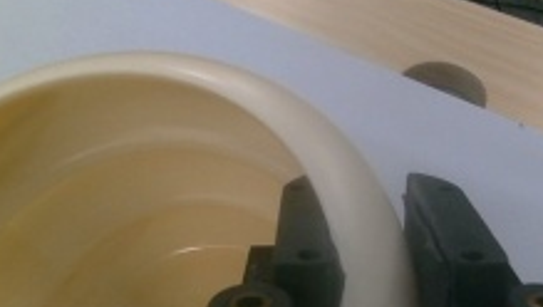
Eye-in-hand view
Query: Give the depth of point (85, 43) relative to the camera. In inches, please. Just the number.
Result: 11.9
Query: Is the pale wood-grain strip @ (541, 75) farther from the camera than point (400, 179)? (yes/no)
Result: Yes.
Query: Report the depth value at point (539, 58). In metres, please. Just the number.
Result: 0.303
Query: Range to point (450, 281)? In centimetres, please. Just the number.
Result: 7.0
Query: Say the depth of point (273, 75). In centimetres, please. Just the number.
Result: 27.7
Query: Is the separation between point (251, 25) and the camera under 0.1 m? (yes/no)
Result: No.
